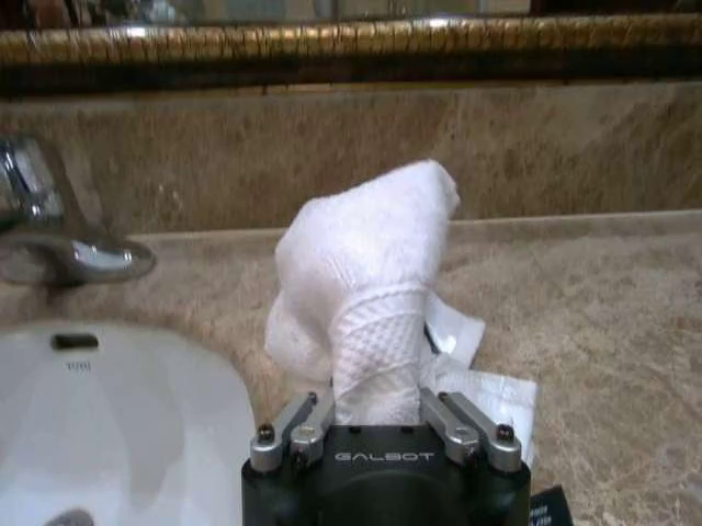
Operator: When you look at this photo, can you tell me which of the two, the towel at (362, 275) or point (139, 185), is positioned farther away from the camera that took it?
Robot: Point (139, 185) lies farther out.
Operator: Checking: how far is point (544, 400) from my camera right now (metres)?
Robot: 0.241 metres.
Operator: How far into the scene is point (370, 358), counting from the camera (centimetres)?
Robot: About 16.3 centimetres from the camera.
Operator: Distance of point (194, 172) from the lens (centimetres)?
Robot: That's 40.8 centimetres.
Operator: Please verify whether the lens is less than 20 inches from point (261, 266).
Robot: yes
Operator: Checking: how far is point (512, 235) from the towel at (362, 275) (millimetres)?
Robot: My estimate is 305 millimetres.
